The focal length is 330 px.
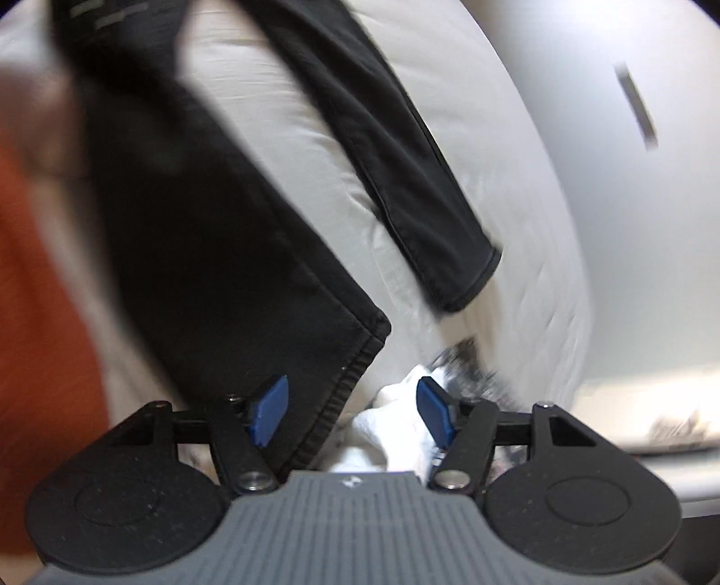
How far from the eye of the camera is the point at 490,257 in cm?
38.6

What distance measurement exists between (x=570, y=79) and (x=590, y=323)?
1155 mm

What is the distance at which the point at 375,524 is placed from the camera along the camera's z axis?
0.046 meters

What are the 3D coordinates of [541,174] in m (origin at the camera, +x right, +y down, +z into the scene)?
(0.494, -0.337, 0.748)

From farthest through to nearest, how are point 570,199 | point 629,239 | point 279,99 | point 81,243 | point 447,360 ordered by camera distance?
point 629,239
point 570,199
point 447,360
point 279,99
point 81,243

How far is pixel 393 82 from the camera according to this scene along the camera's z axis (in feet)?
1.231

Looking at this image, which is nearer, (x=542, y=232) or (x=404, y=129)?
(x=404, y=129)

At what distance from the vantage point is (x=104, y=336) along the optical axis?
164 millimetres

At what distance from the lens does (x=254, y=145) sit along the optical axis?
0.837 ft

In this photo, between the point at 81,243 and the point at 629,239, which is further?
the point at 629,239

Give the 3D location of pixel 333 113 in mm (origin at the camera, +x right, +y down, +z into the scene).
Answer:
(-23, -192, 306)

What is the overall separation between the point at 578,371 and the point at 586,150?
3.668ft

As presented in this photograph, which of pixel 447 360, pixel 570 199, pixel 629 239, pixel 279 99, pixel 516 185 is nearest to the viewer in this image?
pixel 279 99

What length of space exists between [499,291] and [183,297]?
398 mm

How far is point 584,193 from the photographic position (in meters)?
1.222

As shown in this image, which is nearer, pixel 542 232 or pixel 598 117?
pixel 542 232

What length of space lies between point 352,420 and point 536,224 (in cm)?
57.8

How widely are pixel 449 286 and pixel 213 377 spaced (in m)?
0.260

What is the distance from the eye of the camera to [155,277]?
0.617 ft

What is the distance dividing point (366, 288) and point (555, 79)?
1576mm

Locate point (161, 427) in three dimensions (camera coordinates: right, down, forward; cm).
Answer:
(-5.0, 3.2, 7.2)

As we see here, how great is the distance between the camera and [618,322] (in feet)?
4.200

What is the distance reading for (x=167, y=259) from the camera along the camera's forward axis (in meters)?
0.192
